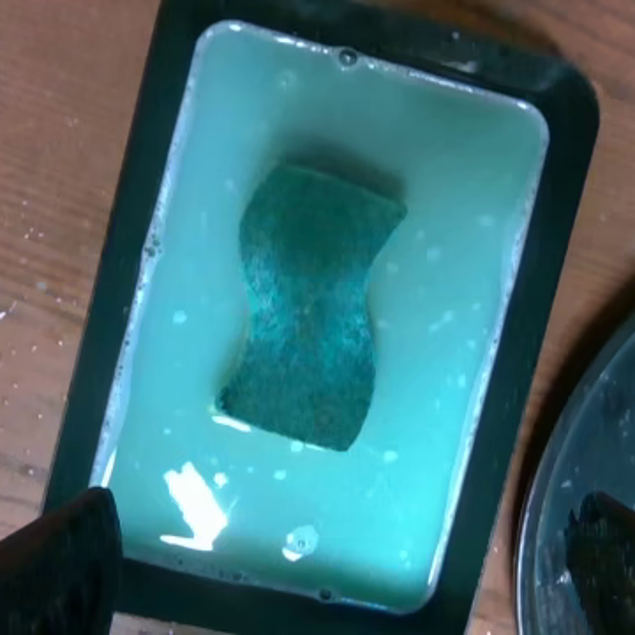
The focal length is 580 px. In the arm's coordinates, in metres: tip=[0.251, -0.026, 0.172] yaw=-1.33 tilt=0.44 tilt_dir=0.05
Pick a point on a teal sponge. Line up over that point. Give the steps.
Teal sponge: pixel (306, 304)
Spot straight below the gripper: (310, 385)
Gap right in the picture ≈ -0.003 m
Gap up in the picture ≈ 0.036 m
Picture right, in the arm's axes = (cos(yaw), sin(yaw)) = (cos(-1.33), sin(-1.33)) = (0.238, -0.971)
Picture up, in the arm's axes = (-sin(yaw), cos(yaw)) = (0.971, 0.238)
Move = gap right × picture right + gap up × picture up = -0.003 × (0.238, -0.971) + 0.036 × (0.971, 0.238) = (0.034, 0.011) m
New position = tip + move = (0.251, -0.026) + (0.034, 0.011) = (0.285, -0.015) m
Distance to move = √(0.034² + 0.011²) = 0.036 m
Lined up before moving (within 0.02 m)? 0.036 ≥ 0.02, so no
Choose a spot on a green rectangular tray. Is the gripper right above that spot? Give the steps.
Green rectangular tray: pixel (131, 261)
Spot straight below the gripper: (310, 385)
Gap right in the picture ≈ -0.081 m
Gap up in the picture ≈ 0.054 m
Picture right, in the arm's axes = (cos(yaw), sin(yaw)) = (cos(-1.33), sin(-1.33)) = (0.238, -0.971)
Picture up, in the arm's axes = (-sin(yaw), cos(yaw)) = (0.971, 0.238)
Move = gap right × picture right + gap up × picture up = -0.081 × (0.238, -0.971) + 0.054 × (0.971, 0.238) = (0.033, 0.092) m
New position = tip + move = (0.251, -0.026) + (0.033, 0.092) = (0.284, 0.066) m
Distance to move = √(0.033² + 0.092²) = 0.098 m
Lined up (within 0.02 m)? 0.098 ≥ 0.02, so no
